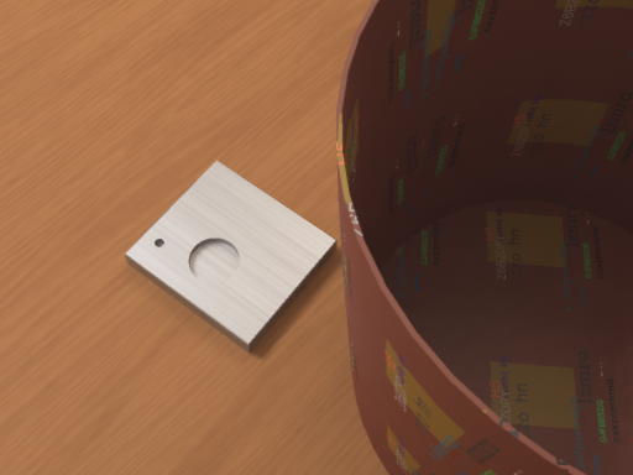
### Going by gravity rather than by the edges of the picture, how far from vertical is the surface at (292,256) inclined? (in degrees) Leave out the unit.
90

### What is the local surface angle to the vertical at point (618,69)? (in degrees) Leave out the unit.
6

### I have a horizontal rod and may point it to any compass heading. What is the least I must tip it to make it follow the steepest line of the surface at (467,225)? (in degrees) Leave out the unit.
0

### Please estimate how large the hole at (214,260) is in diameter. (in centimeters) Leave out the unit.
2.2

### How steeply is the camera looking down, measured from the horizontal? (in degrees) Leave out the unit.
62

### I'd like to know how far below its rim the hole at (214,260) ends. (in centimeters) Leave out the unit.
0.4

